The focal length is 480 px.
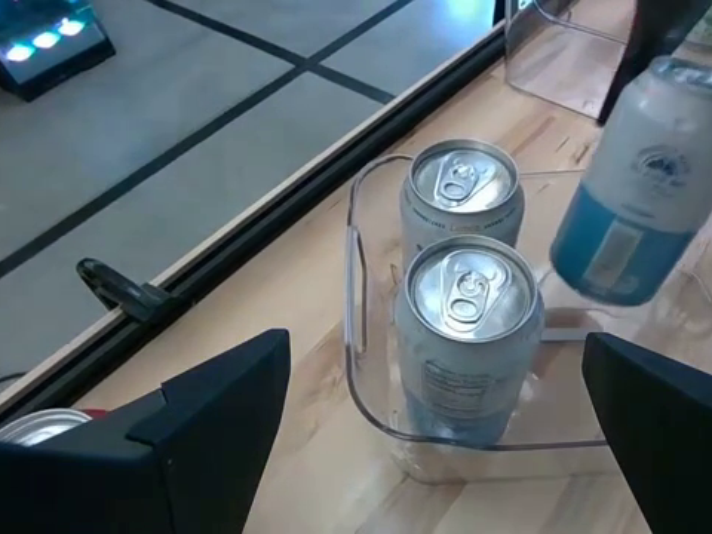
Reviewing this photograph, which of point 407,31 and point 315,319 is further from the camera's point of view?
point 407,31

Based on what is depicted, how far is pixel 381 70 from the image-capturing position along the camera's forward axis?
227.8 centimetres

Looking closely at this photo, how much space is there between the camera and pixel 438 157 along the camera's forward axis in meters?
0.251

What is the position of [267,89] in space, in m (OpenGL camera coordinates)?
(-0.404, 0.821, -2.269)

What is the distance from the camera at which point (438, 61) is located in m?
2.272

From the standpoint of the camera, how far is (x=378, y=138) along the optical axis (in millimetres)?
445

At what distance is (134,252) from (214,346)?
153.1 centimetres

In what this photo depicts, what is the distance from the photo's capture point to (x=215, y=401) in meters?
0.074

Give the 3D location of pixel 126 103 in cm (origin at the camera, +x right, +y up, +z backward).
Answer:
(-106.7, 76.7, -233.4)

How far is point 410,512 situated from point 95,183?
2.079m

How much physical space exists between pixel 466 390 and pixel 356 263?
7.52 inches

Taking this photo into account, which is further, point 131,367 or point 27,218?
point 27,218

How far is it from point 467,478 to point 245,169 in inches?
71.14

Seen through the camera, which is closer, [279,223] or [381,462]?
[381,462]

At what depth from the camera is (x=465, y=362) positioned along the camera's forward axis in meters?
0.183

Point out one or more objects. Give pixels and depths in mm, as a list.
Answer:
- silver-blue can (653, 177): 188 mm

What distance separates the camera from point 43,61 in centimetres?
244.8

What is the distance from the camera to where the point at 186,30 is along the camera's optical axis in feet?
8.980
